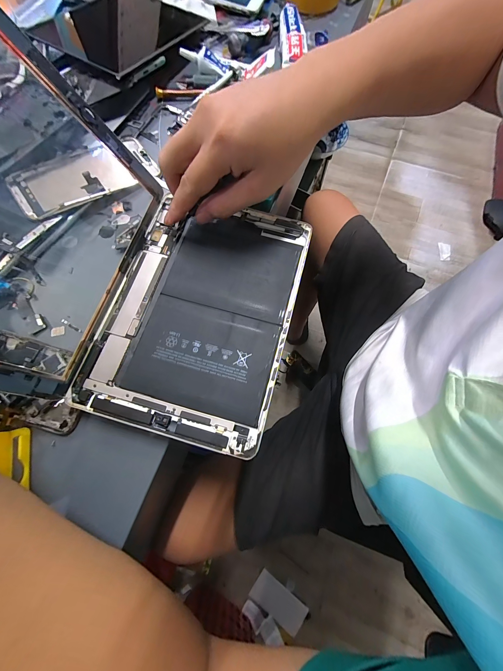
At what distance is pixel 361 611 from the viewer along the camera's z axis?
0.745 metres

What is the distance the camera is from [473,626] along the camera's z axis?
5.03 inches

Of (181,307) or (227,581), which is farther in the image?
(227,581)

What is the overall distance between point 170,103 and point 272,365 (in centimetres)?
40.2

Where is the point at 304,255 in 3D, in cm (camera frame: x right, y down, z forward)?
(5.5, -8.3, 25.9)

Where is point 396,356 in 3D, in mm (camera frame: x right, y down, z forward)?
(201, 30, 349)

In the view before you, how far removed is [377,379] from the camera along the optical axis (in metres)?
0.334

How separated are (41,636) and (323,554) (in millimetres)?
930

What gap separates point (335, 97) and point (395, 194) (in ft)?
4.211

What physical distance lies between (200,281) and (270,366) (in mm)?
110

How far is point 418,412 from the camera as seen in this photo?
0.277 m

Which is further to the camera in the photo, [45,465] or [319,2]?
[319,2]

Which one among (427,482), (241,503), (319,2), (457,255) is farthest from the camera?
(457,255)

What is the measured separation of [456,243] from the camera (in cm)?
113.2

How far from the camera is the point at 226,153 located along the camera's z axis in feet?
0.614

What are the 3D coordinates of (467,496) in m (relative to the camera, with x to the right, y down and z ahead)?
(0.162, 0.121, 0.188)

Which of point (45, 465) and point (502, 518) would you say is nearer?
point (502, 518)

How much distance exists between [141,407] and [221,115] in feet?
0.760

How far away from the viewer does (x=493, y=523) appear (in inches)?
6.48

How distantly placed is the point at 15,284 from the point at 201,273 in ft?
0.645

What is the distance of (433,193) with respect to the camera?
121.0 cm

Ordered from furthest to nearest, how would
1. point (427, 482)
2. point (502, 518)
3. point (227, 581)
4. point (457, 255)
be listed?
point (457, 255)
point (227, 581)
point (427, 482)
point (502, 518)

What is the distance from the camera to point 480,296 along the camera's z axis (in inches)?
9.85
